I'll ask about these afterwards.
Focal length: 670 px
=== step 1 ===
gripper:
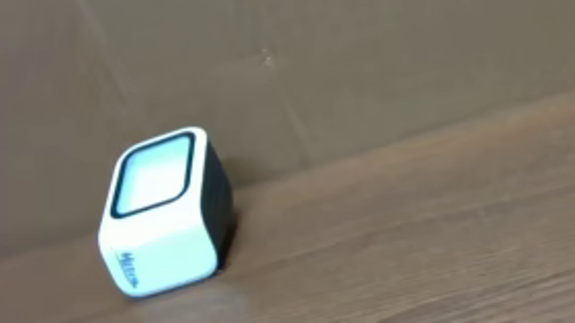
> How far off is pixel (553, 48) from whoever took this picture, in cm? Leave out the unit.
57.3
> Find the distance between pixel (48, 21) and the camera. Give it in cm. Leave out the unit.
66.1
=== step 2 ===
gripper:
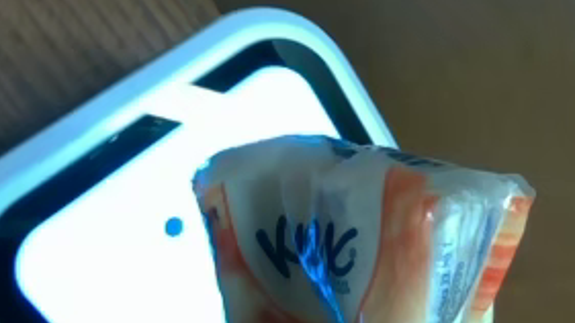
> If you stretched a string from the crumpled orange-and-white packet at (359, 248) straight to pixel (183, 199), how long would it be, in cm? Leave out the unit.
6.7
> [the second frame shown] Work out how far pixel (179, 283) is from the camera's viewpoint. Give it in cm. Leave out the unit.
14.5
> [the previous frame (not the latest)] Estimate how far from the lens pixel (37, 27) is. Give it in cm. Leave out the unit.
66.6
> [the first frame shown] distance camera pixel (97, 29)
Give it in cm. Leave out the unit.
65.5
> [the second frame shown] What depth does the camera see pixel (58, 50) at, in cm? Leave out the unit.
21.5
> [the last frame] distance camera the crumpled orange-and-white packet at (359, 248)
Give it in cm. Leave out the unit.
8.5
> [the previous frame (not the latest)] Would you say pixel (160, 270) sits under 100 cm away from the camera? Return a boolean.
True
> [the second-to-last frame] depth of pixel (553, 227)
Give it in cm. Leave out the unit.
42.0
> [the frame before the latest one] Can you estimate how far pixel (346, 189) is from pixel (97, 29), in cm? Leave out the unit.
27.9
